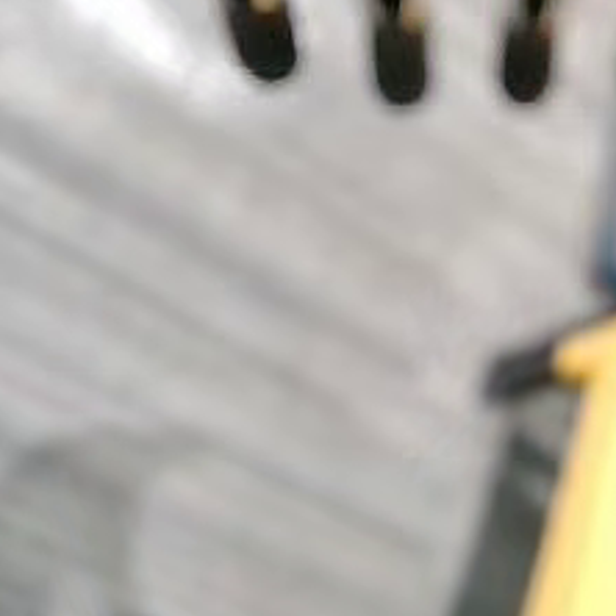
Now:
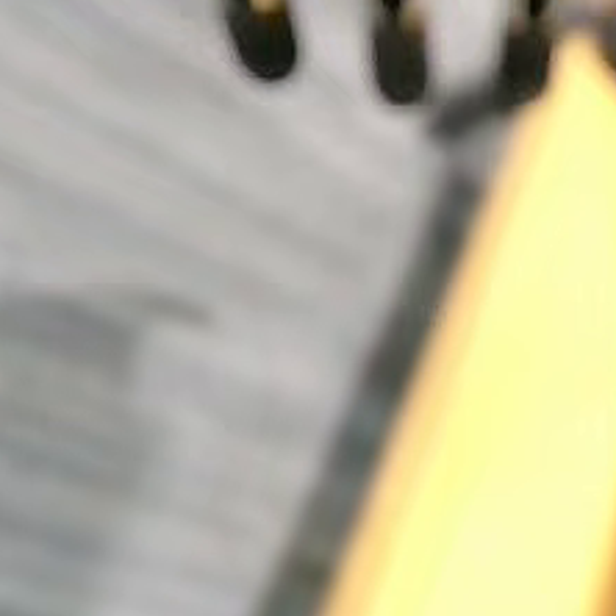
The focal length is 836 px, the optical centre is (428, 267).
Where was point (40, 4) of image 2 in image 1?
[129, 316]
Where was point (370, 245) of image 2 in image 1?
[436, 525]
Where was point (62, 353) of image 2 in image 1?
out of view
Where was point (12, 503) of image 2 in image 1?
out of view
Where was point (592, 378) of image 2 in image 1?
out of view
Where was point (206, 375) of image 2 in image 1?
out of view
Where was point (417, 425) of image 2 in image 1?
out of view
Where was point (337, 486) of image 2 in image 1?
out of view
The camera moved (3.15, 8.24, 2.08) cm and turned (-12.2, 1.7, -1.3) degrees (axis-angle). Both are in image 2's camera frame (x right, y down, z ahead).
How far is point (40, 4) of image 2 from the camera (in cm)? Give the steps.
Same point in image 1: (129, 316)
Lens distortion: small
Corrected for the turn = (129, 316) rotated by (12.2, -1.7, 1.3) degrees = (98, 129)
Disparity in y = 129 - 4 = 125 px
Pixels from centre = 129 - 267 = -138 px
Depth = (focal length * move down - pixels from centre * move ahead) / disparity = (836 * 8.24 - (-138) * 2.08) / 125 = (6888.64 - (-287.04)) / 125 = 7175.68 / 125 = 57.4 cm
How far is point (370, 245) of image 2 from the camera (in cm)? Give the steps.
Same point in image 1: (436, 525)
Lens distortion: small
Corrected for the turn = (436, 525) rotated by (12.2, -1.7, 1.3) degrees = (408, 339)
Disparity in y = 339 - 245 = 94 px
Pixels from centre = 339 - 267 = 72 px
Depth = (focal length * move down - pixels from centre * move ahead) / disparity = (836 * 8.24 - 72 * 2.08) / 94 = (6888.64 - 149.76) / 94 = 6738.88 / 94 = 71.7 cm
